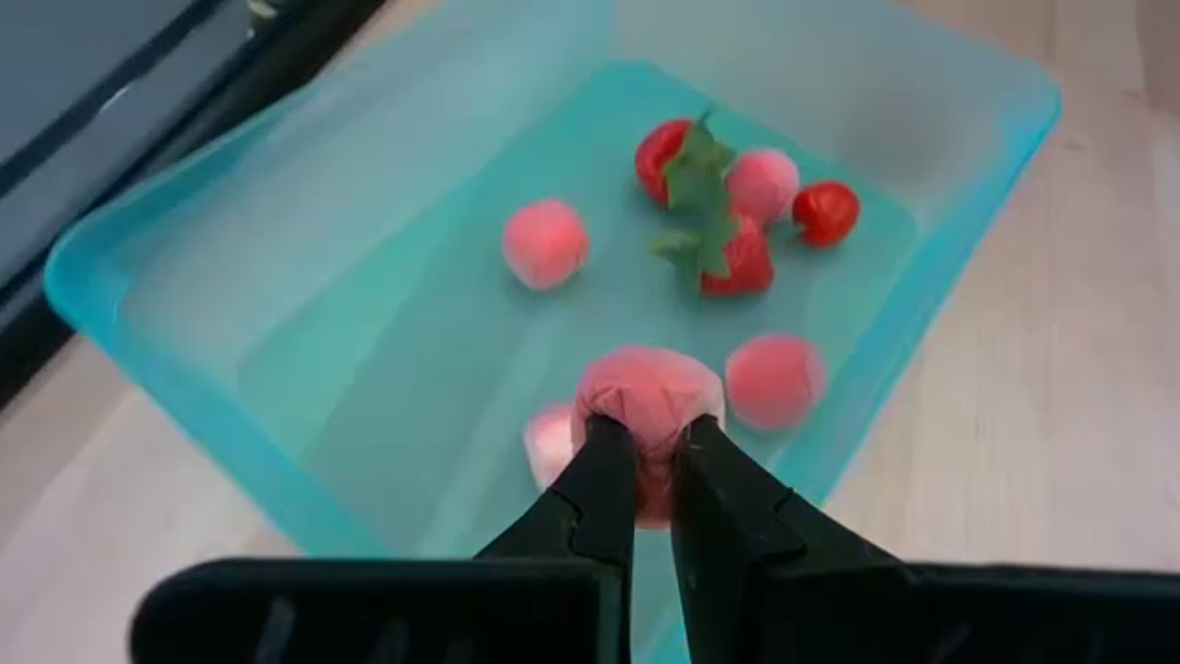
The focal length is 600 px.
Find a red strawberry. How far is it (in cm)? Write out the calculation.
Location: (747, 249)
Endpoints: (725, 296), (762, 234)
Span in the image = √((762 − 725)² + (296 − 234)²) = 72 px
Actual span ≈ 2.6 cm
Distance from the camera = focal length × actual span / span in the image = 600 × 2.6 / 72 = 21.7 cm
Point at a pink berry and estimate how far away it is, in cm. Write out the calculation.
Location: (546, 242)
Endpoints: (514, 273), (576, 212)
Span in the image = √((576 − 514)² + (273 − 212)²) = 87 px
Actual span ≈ 3.2 cm
Distance from the camera = focal length × actual span / span in the image = 600 × 3.2 / 87 = 22.1 cm
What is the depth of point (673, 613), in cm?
17.8
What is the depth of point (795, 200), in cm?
23.9
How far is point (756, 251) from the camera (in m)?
0.215
